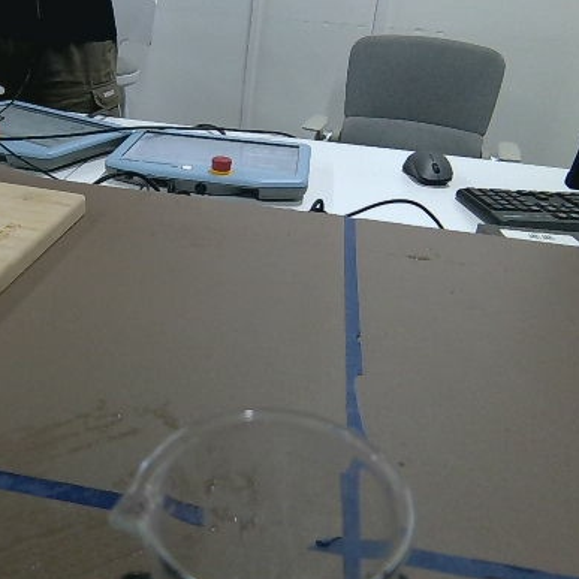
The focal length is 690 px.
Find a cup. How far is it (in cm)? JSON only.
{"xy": [259, 501], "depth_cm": 30.8}
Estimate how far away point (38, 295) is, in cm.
46.6
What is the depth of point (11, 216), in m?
0.545
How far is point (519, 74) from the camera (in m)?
2.370
